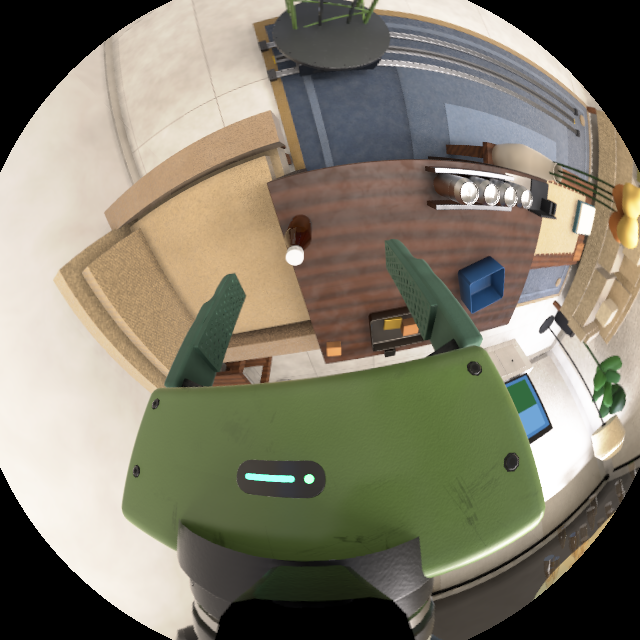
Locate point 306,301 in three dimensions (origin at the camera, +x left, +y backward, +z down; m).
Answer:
(0.036, -0.560, -0.049)

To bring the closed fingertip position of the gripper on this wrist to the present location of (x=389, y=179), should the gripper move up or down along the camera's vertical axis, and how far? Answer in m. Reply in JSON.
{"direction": "up", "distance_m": 0.251}

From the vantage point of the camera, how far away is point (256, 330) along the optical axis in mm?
971

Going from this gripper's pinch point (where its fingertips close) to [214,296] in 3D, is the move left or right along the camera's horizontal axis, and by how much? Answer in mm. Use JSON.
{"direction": "left", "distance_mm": 59}

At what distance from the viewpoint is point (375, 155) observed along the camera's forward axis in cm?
85.7

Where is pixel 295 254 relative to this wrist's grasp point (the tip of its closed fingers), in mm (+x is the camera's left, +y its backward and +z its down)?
(28, -149, -58)

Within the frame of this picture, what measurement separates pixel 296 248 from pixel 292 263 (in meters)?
0.023

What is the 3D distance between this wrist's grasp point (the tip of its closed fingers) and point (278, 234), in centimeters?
58.4

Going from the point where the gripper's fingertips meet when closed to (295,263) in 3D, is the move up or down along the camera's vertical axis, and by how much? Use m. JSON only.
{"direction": "up", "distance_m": 0.047}

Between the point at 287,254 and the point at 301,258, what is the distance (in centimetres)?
2.1

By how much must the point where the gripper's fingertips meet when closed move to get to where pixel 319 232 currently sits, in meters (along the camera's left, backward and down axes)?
(-0.006, -0.292, -0.154)

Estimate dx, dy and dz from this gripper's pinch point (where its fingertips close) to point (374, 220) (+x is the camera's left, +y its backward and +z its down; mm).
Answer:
(-125, -273, -180)

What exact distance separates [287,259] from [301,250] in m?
0.024

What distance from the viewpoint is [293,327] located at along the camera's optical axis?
3.054ft

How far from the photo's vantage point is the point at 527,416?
127.9 centimetres

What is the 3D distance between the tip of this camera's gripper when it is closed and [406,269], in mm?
67

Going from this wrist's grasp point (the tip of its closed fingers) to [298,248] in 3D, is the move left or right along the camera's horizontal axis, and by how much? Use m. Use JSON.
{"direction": "left", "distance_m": 0.024}

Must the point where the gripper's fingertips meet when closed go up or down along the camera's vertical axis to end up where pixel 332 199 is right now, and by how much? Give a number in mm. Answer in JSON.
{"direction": "up", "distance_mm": 210}

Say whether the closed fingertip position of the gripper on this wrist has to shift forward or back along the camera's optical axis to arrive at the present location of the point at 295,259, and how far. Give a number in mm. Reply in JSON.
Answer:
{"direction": "forward", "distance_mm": 154}

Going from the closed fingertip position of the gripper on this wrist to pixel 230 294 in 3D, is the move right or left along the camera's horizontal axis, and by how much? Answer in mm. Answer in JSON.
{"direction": "left", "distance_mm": 51}
